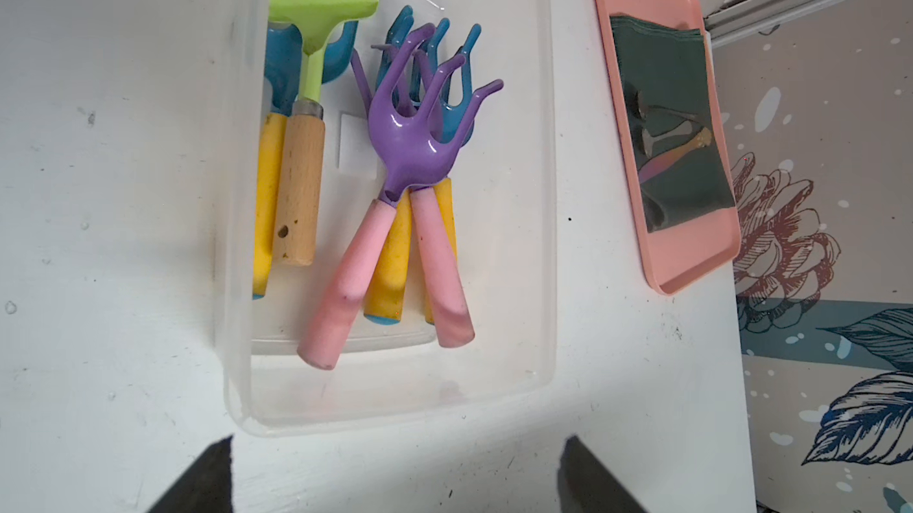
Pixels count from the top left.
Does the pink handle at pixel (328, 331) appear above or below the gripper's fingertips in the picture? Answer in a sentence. In the picture, the pink handle at pixel (328, 331) is above the gripper's fingertips.
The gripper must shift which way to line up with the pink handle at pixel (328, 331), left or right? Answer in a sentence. Relative to the gripper, the pink handle at pixel (328, 331) is on the left.
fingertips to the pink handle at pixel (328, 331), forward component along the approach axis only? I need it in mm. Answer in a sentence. Ignoring sideways offset, the pink handle at pixel (328, 331) is ahead of the fingertips along the gripper's pointing direction by 139 millimetres.
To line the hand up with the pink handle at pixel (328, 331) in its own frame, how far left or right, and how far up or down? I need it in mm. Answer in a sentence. The sideways and vertical offset from the gripper's axis to the pink handle at pixel (328, 331) is 41 millimetres to the left and 89 millimetres down.
